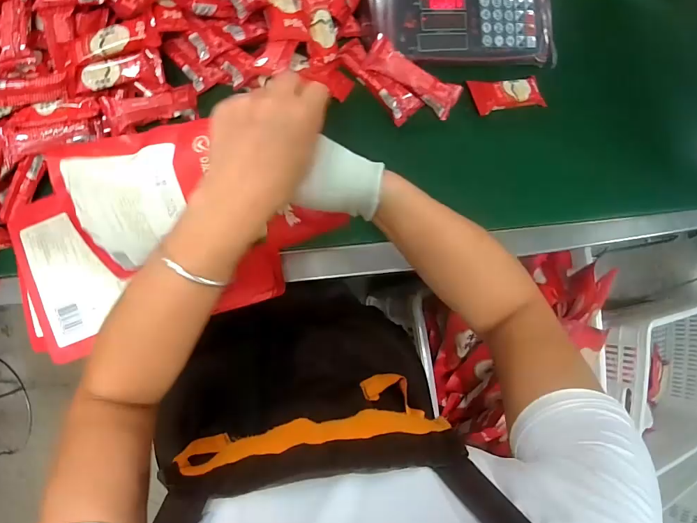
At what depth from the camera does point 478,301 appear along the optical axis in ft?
1.320

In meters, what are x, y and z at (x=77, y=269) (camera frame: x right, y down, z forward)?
(-0.335, 0.013, 0.459)

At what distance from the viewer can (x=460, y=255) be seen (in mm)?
388

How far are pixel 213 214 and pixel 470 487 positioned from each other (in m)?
0.250

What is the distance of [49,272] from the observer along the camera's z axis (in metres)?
0.436

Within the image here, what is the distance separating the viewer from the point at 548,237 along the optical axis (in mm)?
610

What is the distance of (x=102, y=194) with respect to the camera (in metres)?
0.351

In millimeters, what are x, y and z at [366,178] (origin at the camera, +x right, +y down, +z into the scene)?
(17, -70, 362)

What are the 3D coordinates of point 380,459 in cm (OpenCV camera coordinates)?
(2.8, 13.4, 27.3)

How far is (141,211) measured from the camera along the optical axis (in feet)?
1.163

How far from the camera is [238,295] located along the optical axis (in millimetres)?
469

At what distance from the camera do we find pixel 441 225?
1.256ft

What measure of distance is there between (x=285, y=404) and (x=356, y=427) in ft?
0.672

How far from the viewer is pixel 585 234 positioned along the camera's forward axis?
0.627m
